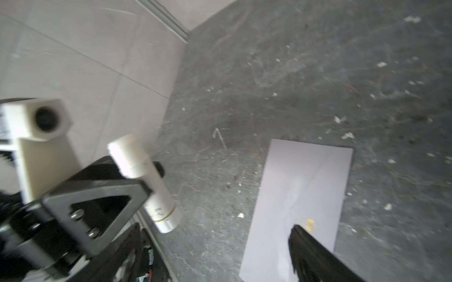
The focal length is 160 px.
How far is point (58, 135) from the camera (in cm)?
14.9
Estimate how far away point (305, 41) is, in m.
0.277
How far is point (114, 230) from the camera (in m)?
0.142
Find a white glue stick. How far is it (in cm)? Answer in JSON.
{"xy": [157, 192], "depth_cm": 14.4}
